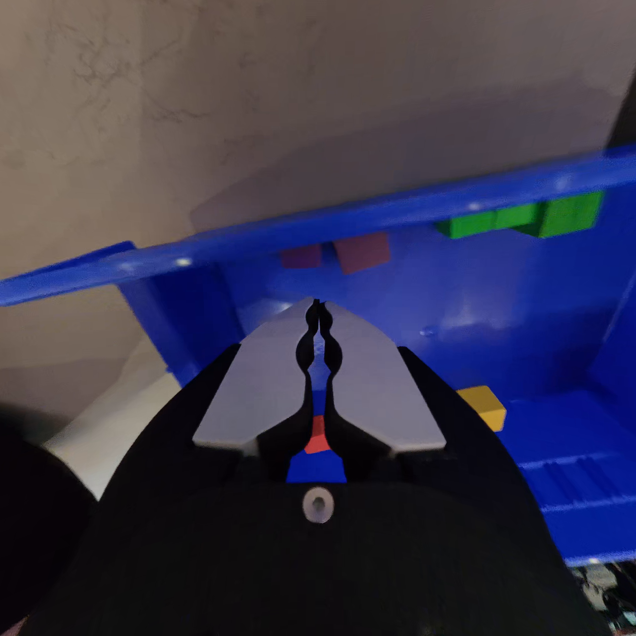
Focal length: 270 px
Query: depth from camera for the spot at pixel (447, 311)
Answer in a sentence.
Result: From the viewpoint of this photo, the spot at pixel (447, 311) is 7.1 inches away.
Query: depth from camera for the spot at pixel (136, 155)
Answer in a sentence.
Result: From the viewpoint of this photo, the spot at pixel (136, 155) is 5.1 inches away.
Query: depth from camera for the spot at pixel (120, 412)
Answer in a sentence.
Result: From the viewpoint of this photo, the spot at pixel (120, 412) is 8.6 inches away.
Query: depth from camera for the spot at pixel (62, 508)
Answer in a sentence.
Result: From the viewpoint of this photo, the spot at pixel (62, 508) is 8.0 inches away.
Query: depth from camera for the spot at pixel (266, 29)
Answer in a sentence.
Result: From the viewpoint of this photo, the spot at pixel (266, 29) is 4.3 inches away.
